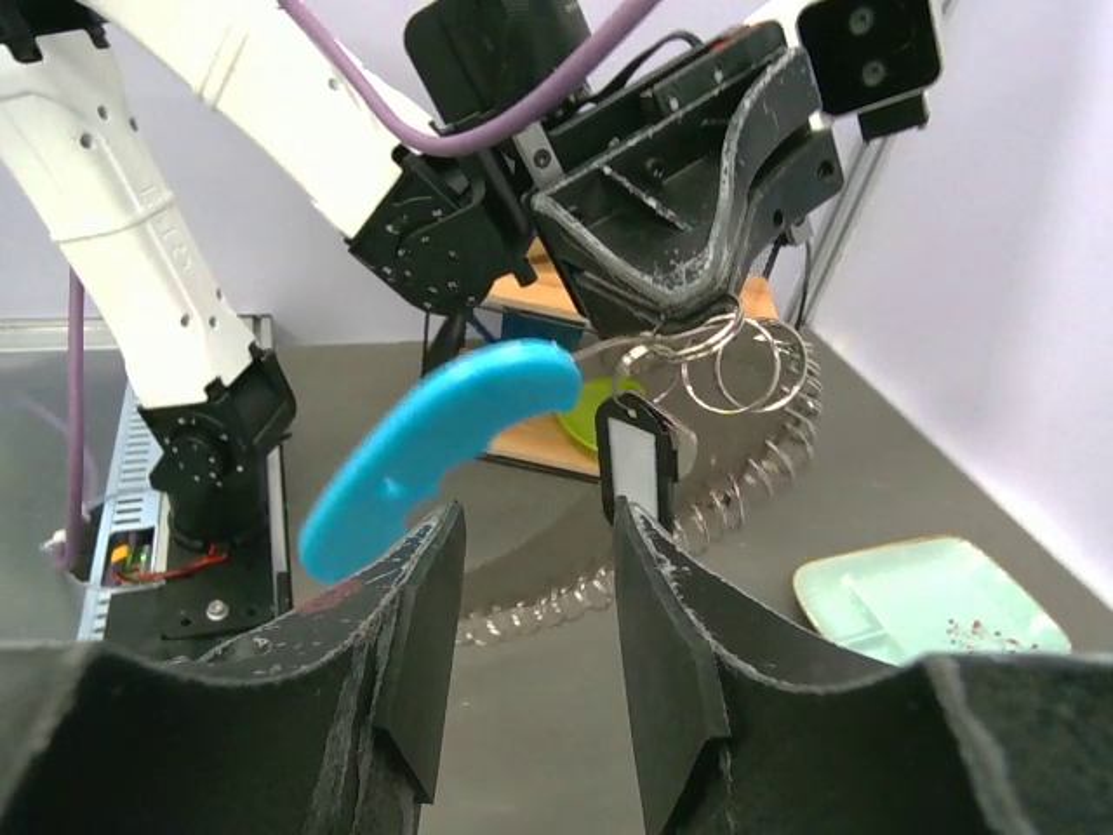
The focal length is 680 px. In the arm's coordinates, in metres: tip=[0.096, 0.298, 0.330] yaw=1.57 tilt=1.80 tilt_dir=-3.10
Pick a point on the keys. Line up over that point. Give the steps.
Keys: pixel (633, 456)
Spot straight below the gripper: below the image
Offset right in the image ≈ 0.021 m
Offset up in the image ≈ 0.016 m
Image right, in the arm's axes = (cos(yaw), sin(yaw)) = (cos(1.57), sin(1.57)) = (0.001, 1.000)
Image up, in the arm's axes = (-sin(yaw), cos(yaw)) = (-1.000, 0.001)
Move = offset right * image right + offset up * image up = 0.021 * (0.001, 1.000) + 0.016 * (-1.000, 0.001) = (-0.016, 0.021) m
Goal = tip + move = (0.096, 0.298) + (-0.016, 0.021) = (0.080, 0.319) m
Distance to move = sqrt((-0.016)^2 + 0.021^2) = 0.026 m
Lined up before the move (within 0.02 m)? 0.026 >= 0.02, so no
